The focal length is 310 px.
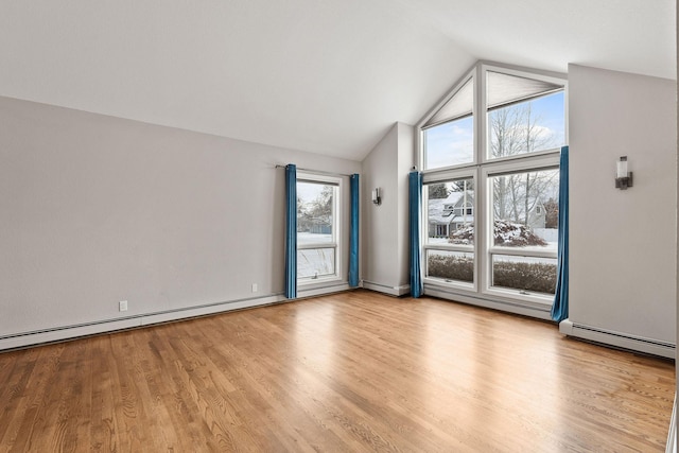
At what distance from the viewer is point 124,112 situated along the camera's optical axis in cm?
381

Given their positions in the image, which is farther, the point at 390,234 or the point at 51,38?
the point at 390,234

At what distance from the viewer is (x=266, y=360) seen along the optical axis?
2969 mm

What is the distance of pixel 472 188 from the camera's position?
16.5ft

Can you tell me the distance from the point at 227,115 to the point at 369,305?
11.7 ft

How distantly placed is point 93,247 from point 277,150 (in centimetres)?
284

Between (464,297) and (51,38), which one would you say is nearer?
(51,38)

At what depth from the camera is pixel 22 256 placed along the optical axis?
10.8 feet

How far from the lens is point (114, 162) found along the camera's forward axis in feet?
12.5

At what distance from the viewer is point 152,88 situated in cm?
363

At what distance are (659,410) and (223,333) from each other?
3931mm

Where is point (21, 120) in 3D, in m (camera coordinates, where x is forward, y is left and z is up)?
(3.32, 3.40, 1.13)

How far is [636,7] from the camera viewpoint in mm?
2162

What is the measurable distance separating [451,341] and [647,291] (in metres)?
1.93

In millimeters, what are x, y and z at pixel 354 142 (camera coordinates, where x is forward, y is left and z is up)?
(5773, -286, 1558)

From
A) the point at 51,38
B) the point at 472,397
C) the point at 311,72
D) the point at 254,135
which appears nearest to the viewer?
the point at 472,397

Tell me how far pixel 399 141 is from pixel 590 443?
15.5 feet

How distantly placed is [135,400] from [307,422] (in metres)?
1.33

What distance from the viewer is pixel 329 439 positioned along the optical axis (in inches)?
72.9

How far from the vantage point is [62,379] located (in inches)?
104

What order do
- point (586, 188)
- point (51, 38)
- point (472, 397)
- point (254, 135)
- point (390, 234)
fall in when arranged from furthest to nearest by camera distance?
point (390, 234) → point (254, 135) → point (586, 188) → point (51, 38) → point (472, 397)

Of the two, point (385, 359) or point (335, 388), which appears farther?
point (385, 359)

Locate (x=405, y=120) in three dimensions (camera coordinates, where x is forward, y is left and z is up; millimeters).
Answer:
(5598, -1195, 1912)
